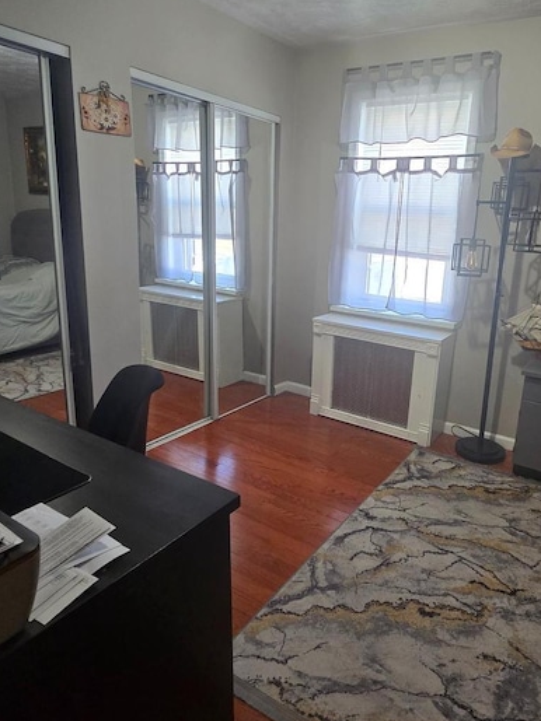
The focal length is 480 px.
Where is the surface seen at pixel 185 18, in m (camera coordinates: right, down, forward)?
(-0.45, -1.87, 2.61)

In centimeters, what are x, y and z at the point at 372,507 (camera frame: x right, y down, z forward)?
(53, 74, 240)

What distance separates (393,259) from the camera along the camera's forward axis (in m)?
3.14

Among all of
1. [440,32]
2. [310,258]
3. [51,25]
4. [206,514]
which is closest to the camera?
[206,514]

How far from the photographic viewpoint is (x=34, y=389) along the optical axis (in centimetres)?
248

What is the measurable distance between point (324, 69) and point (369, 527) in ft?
9.75

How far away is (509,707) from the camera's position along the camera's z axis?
1.41 meters

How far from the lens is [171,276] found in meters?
3.19

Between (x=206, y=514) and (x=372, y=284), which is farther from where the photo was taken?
(x=372, y=284)

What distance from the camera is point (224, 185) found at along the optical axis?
3278 mm

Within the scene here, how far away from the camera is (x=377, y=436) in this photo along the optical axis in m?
3.18

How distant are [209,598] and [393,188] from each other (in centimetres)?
269

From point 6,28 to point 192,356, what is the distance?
206cm

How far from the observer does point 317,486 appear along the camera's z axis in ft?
8.59

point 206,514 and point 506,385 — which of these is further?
point 506,385

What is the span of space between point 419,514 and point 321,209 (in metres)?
2.22

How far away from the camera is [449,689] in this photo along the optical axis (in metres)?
1.48

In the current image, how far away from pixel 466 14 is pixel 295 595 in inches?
122

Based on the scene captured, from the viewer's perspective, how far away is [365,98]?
9.95 feet

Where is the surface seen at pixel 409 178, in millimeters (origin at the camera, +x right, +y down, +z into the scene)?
(912, -1182, 2947)

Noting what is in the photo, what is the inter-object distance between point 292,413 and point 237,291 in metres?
1.01

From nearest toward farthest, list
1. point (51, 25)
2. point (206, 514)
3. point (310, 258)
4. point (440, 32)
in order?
point (206, 514) → point (51, 25) → point (440, 32) → point (310, 258)
